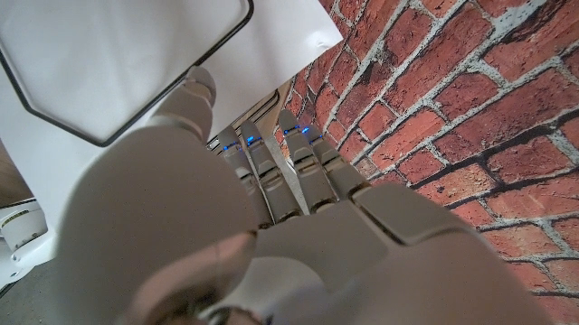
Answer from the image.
Q: What's the spatial distance between the surface at [228, 51] and the surface at [493, 153] (cm)? Return JSON.
A: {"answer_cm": 46.4}
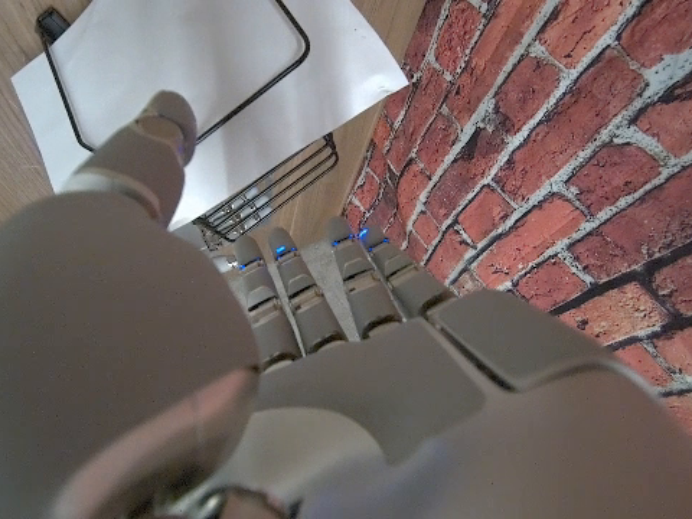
Q: What's the spatial distance between the surface at [178, 42] and the surface at [630, 209] (cm)? Return JSON.
A: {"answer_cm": 50.2}
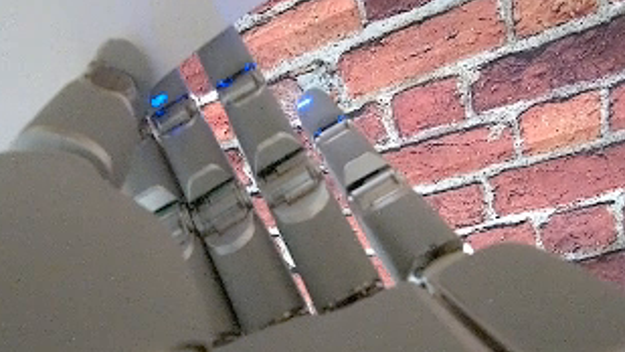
Q: What's the spatial distance between the surface at [522, 104] and the surface at [371, 19] (cm)? Return JSON.
A: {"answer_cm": 21.7}
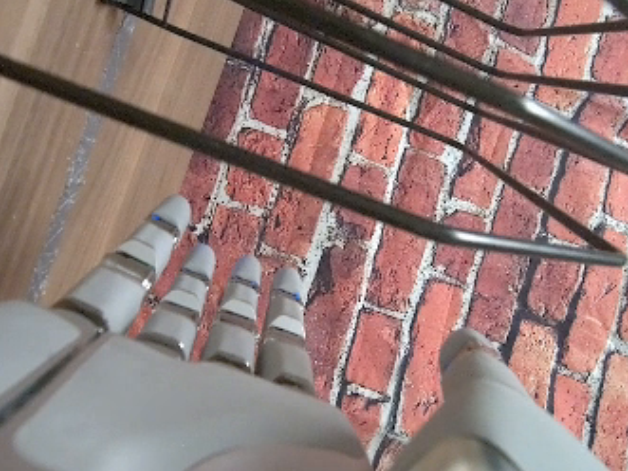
Q: What's the spatial distance between the surface at [321, 187] and the surface at [12, 217] (cm)? Return JSON.
A: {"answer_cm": 18.9}
